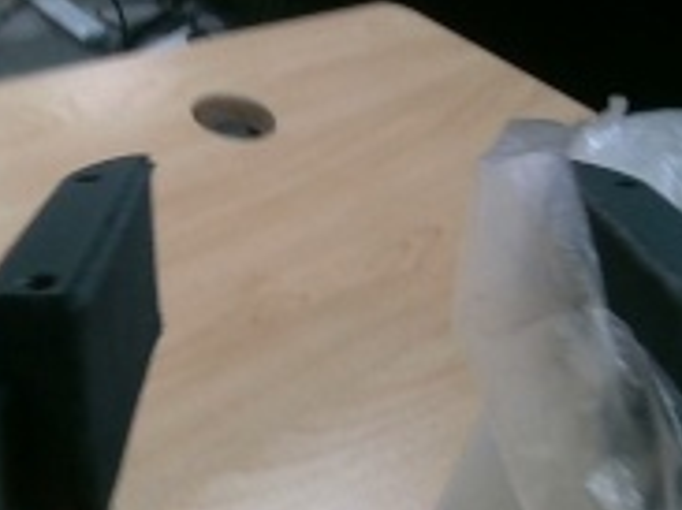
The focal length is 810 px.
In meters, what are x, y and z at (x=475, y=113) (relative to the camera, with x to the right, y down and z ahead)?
(0.088, -0.093, 0.536)

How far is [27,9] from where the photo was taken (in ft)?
5.94

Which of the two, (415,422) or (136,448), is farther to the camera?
(415,422)

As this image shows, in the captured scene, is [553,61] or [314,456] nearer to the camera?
[314,456]

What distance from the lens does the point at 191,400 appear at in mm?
296

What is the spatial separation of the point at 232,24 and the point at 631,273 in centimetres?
190.9

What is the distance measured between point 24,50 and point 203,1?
46.8cm

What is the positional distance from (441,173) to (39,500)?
400 millimetres

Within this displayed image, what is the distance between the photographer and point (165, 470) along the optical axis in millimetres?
270

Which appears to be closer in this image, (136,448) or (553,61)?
(136,448)

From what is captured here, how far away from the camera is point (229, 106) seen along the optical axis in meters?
0.47

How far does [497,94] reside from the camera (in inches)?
22.40

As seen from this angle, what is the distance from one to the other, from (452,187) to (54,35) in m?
1.54

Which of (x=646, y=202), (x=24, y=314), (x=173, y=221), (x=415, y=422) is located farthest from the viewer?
(x=173, y=221)

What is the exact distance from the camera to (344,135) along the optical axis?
0.47 metres

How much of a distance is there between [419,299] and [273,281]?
68mm

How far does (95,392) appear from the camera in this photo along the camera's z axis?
8.2 centimetres

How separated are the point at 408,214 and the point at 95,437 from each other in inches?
13.82

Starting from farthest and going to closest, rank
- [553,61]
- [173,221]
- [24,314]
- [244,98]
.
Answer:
[553,61]
[244,98]
[173,221]
[24,314]

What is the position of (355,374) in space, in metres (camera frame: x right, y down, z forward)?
(0.006, 0.048, 0.327)

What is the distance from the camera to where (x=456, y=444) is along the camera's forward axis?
311 millimetres

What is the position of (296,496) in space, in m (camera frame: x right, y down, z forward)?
(-0.015, 0.082, 0.275)

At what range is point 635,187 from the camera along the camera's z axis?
101 mm
